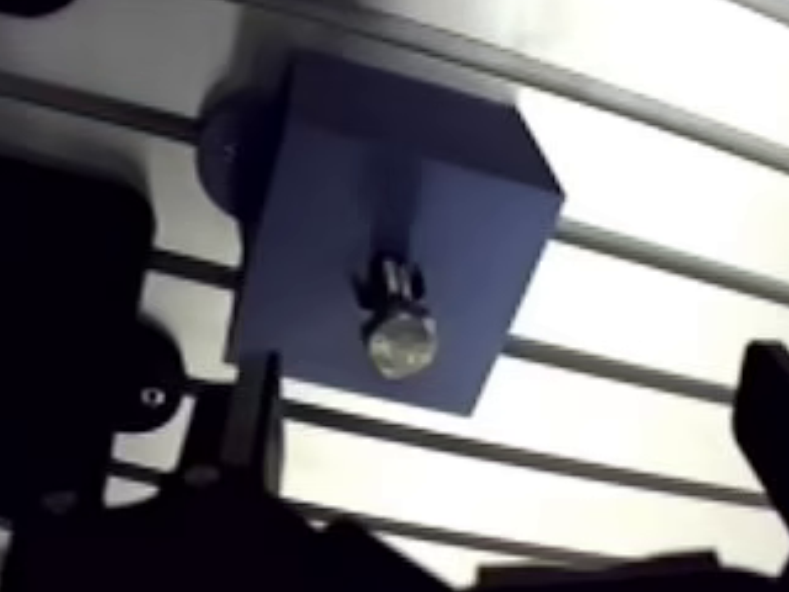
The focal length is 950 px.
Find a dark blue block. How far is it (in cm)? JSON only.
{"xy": [412, 178], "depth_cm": 23.8}
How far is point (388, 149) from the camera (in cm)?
23.5
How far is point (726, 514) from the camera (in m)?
0.395
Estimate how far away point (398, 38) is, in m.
0.295
